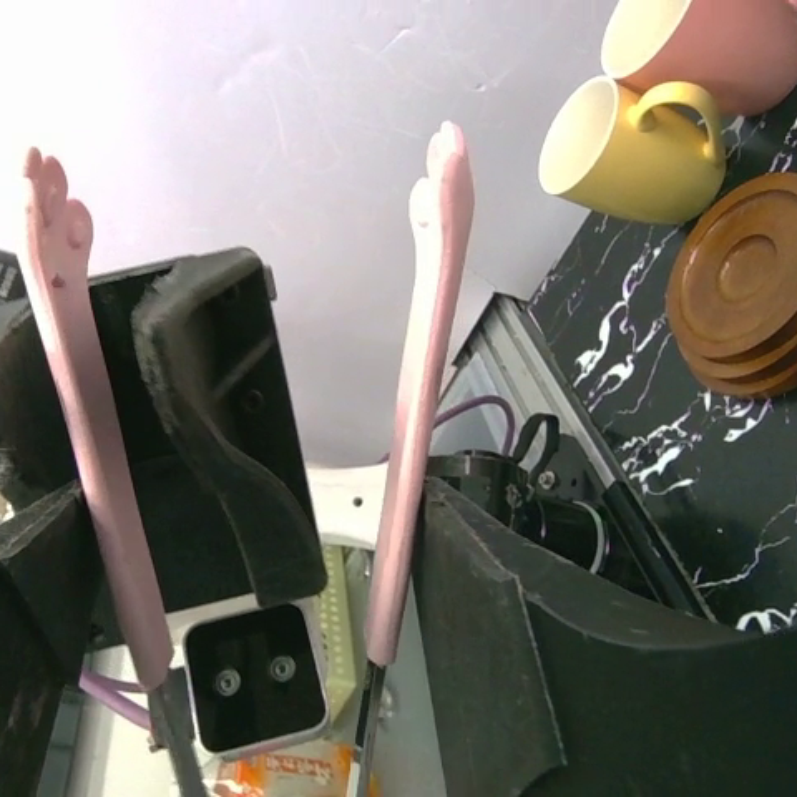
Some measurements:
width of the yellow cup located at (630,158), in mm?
82 mm.
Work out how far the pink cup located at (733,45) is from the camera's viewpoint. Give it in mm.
424 mm.
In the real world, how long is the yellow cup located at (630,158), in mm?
115 mm.
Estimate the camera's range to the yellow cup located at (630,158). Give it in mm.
460 mm.
